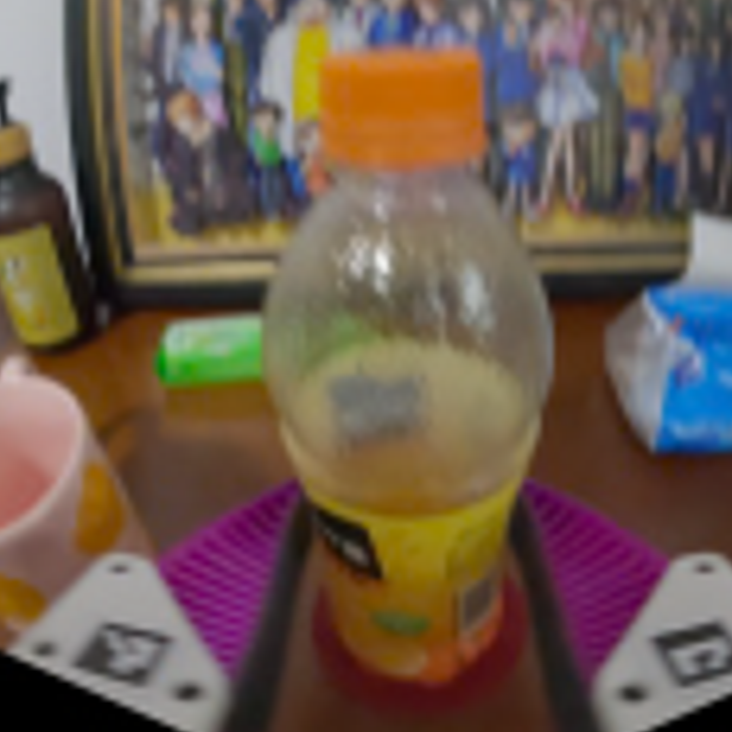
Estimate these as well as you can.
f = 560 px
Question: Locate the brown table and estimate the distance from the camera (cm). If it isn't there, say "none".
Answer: (658, 518), 25 cm

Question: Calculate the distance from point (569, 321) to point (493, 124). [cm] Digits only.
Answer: 16

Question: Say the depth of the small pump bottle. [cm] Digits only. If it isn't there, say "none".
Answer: 33

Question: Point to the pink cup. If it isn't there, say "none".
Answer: (3, 493)

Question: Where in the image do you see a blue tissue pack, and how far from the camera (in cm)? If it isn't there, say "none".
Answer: (722, 359), 26 cm

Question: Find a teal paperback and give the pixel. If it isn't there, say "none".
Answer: none

